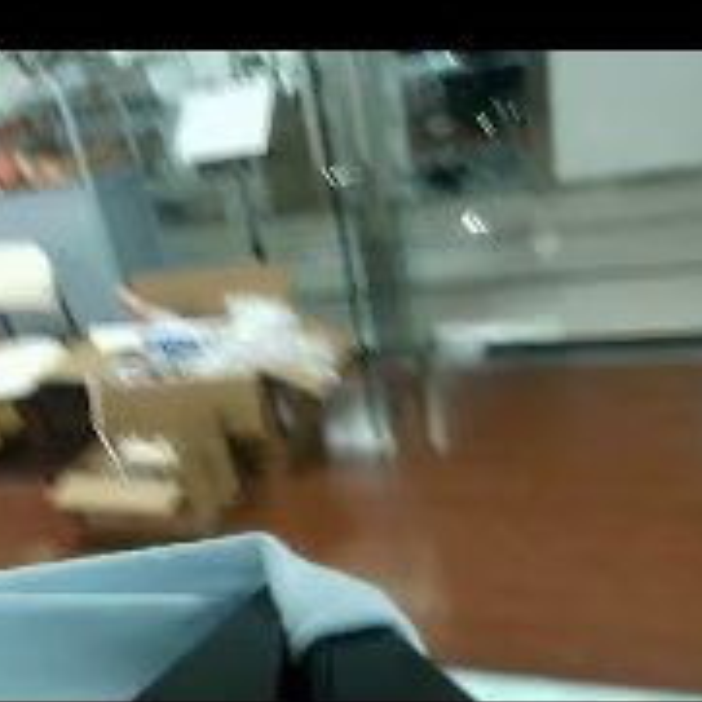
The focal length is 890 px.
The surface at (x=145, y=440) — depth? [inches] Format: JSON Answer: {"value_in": 75.4}
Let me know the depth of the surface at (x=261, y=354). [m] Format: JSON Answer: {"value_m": 1.861}
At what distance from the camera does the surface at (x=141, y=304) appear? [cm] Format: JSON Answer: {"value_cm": 215.3}
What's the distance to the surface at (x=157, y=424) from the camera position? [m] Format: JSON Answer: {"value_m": 1.895}
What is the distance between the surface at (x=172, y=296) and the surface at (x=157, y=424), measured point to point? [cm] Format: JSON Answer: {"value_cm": 36.5}
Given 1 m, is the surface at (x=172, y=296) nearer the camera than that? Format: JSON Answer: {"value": false}
